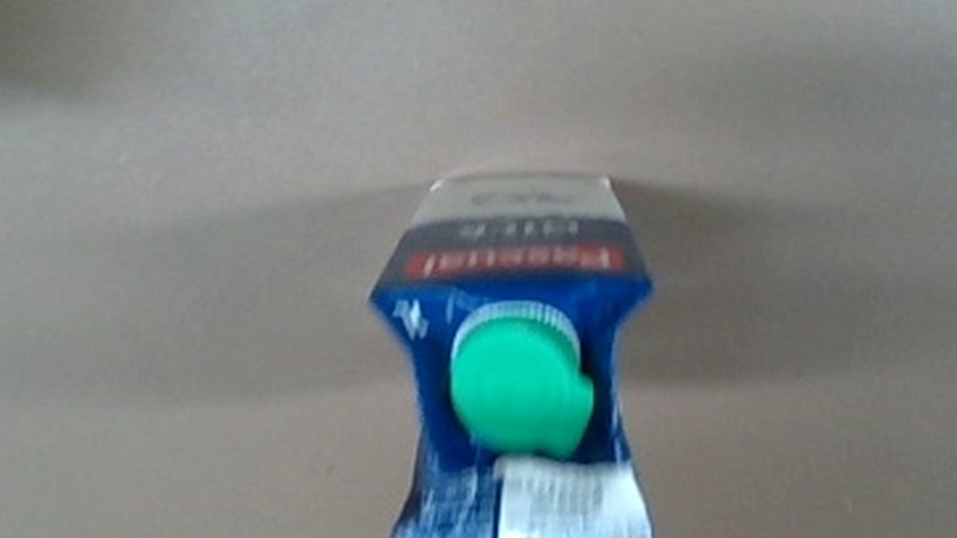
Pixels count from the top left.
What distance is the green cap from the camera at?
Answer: ~23.6 centimeters.
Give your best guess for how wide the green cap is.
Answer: ~3.2 centimeters.
